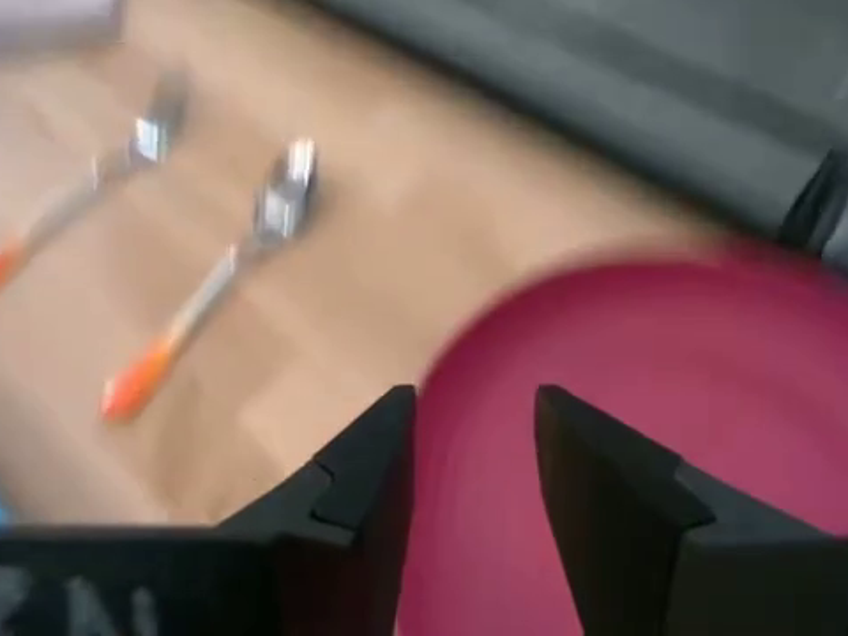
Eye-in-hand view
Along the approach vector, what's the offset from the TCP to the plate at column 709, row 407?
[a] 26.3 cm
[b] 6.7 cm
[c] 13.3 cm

c

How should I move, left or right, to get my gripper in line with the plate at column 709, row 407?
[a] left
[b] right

b

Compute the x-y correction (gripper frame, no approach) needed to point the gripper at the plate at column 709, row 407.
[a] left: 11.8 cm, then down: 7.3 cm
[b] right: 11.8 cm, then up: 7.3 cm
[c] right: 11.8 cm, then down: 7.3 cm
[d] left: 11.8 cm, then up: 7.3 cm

c

